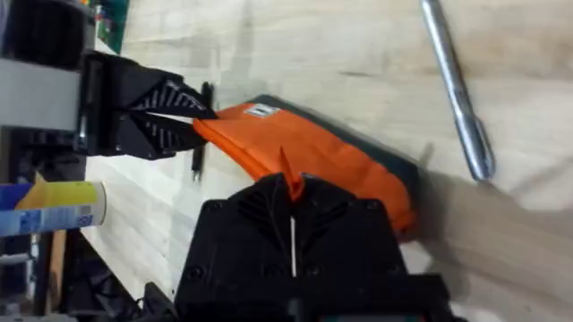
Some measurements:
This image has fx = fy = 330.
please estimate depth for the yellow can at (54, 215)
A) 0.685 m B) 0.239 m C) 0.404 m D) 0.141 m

A) 0.685 m

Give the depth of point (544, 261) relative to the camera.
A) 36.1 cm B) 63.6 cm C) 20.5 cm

C) 20.5 cm

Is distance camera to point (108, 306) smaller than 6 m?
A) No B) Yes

B) Yes

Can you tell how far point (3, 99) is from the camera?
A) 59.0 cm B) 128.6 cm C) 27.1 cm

C) 27.1 cm

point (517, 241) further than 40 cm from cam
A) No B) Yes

A) No

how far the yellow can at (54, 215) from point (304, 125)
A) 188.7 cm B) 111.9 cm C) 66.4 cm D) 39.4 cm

C) 66.4 cm

